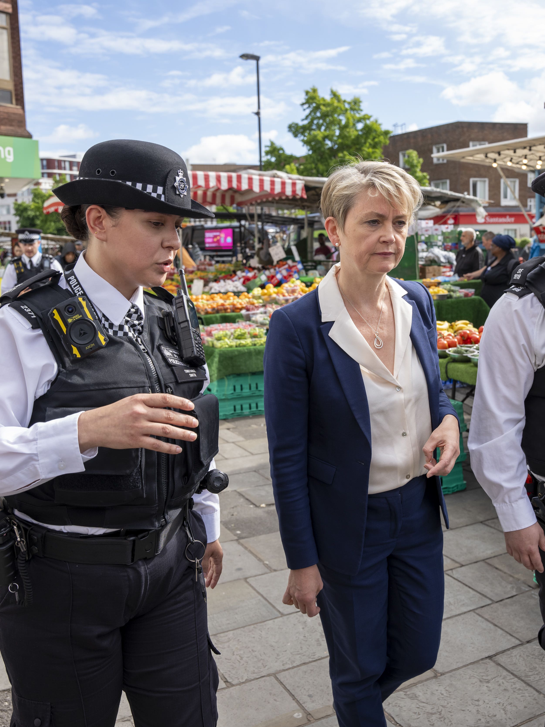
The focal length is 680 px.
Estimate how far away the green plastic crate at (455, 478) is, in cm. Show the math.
Edge pixels: (459, 457), (459, 491)
True size ≈ 25.8 cm
Size in the image = 491 - 457 = 34 px
Depth = focal length * true size / size in the image = 680 * 25.8 / 34 = 516.0 cm
